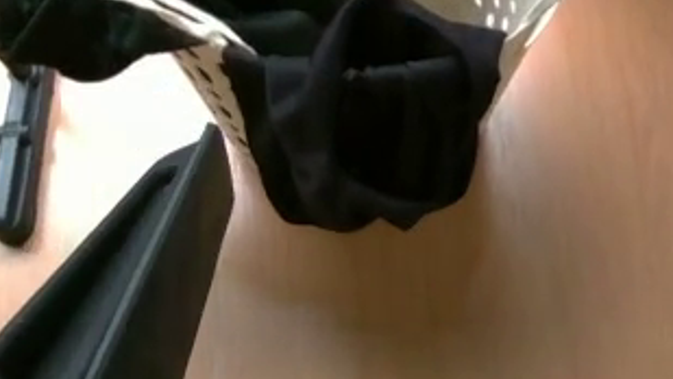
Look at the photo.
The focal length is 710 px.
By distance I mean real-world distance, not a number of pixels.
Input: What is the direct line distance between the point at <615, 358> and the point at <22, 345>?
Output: 0.634 meters
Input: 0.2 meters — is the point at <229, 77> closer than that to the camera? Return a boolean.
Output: false
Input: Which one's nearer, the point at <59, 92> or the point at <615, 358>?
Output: the point at <615, 358>
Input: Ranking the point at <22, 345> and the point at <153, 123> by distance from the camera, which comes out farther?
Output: the point at <153, 123>
